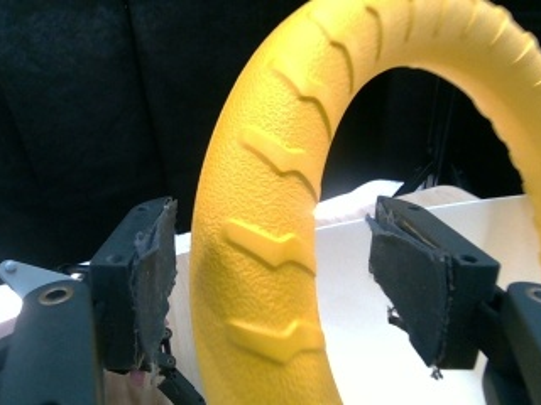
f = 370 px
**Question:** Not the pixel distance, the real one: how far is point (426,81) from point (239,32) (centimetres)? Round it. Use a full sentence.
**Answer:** The direct distance between point (426,81) and point (239,32) works out to 67 centimetres.

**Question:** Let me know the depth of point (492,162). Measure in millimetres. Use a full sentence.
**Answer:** The depth of point (492,162) is 1241 millimetres.

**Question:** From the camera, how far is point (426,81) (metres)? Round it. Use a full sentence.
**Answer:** The range from the camera to point (426,81) is 1.32 metres.

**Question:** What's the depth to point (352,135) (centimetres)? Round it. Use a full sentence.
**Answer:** Point (352,135) has a depth from the camera of 140 centimetres.

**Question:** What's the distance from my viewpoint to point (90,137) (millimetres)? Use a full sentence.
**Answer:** In this image, the depth of point (90,137) is roughly 1064 millimetres.

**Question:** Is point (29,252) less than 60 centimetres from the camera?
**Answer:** no

